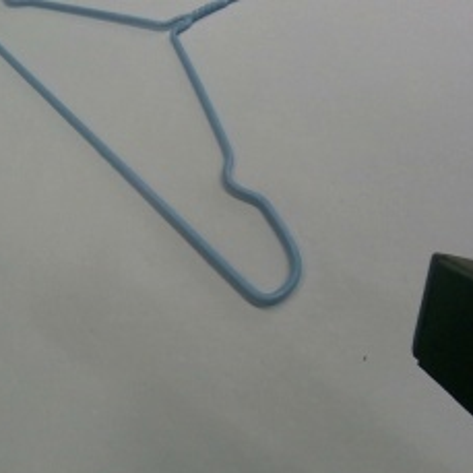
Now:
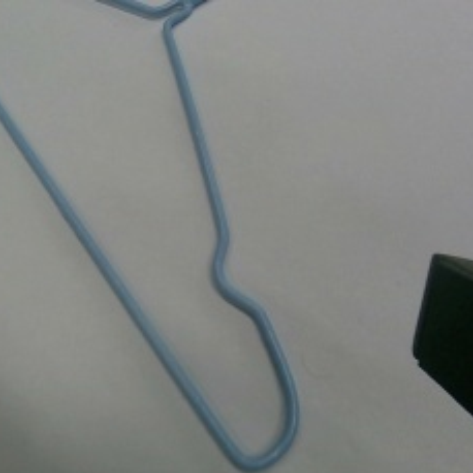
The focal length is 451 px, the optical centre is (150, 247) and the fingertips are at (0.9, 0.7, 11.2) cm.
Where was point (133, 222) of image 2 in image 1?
[156, 154]
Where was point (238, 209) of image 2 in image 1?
[240, 139]
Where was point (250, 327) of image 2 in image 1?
[257, 212]
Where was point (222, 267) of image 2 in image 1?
[230, 174]
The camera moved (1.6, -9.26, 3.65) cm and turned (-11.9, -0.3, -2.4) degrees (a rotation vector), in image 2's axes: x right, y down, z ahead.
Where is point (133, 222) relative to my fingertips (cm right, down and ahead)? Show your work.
In image 1: (156, 154)
Lens distortion: small
Without the rotation = (156, 154) rotated by (11.9, 0.3, 2.4) degrees = (165, 51)
Parallax in y = 51 - 222 = -171 px
Pixels from centre = 51 - 247 = -196 px
Depth = (focal length * move down - pixels from centre * move ahead) / parallax = (451 * (-9.26) - (-196) * 3.65) / (-171) = (-4176.26 - (-715.4)) / (-171) = -3460.86 / (-171) = 20.2 cm
Right of the camera = (x - centre x) * depth / focal length = (133 - 150) * 20.2 / 451 = -0.8 cm
Down from the camera = (y - centre y) * depth / focal length = (222 - 247) * 20.2 / 451 = -1.1 cm
Offset = (right, down, depth) - fingertips = (-0.8, -1.1, 20.2) - (0.9, 0.7, 11.2) = (-1.7, -1.8, 9.0) cm
Is that point where the fingertips would close? no
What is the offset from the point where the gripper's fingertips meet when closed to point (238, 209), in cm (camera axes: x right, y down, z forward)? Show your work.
In image 1: (240, 139)
Lens distortion: small
Without the rotation = (240, 139) rotated by (11.9, 0.3, 2.4) degrees = (256, 37)
Parallax in y = 37 - 209 = -172 px
Pixels from centre = 37 - 247 = -210 px
Depth = (focal length * move down - pixels from centre * move ahead) / parallax = (451 * (-9.26) - (-210) * 3.65) / (-172) = (-4176.26 - (-766.5)) / (-172) = -3409.76 / (-172) = 19.8 cm
Right of the camera = (x - centre x) * depth / focal length = (238 - 150) * 19.8 / 451 = 3.9 cm
Down from the camera = (y - centre y) * depth / focal length = (209 - 247) * 19.8 / 451 = -1.7 cm
Offset = (right, down, depth) - fingertips = (3.9, -1.7, 19.8) - (0.9, 0.7, 11.2) = (3.0, -2.4, 8.6) cm
Is that point where the fingertips would close? no
